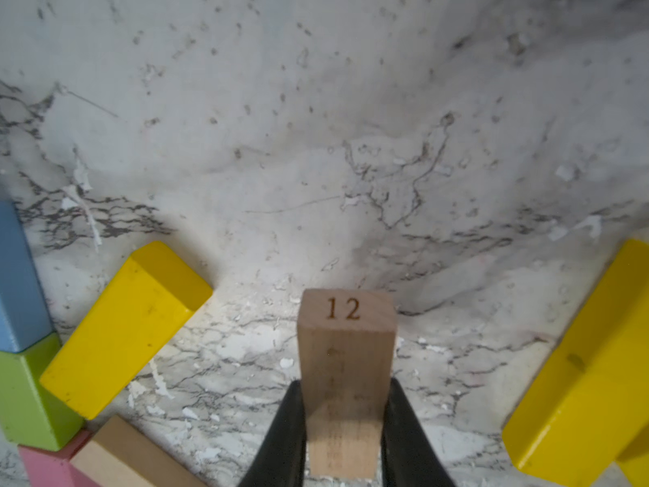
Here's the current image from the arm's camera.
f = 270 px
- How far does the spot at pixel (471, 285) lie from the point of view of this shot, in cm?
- 9.8 centimetres
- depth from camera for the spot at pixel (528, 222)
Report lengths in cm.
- 8.8 centimetres
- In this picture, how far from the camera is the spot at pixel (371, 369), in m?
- 0.081 metres
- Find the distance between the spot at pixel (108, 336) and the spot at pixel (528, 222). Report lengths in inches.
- 6.4 inches
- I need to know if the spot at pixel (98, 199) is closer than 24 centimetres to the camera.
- Yes
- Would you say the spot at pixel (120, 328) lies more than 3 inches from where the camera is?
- Yes
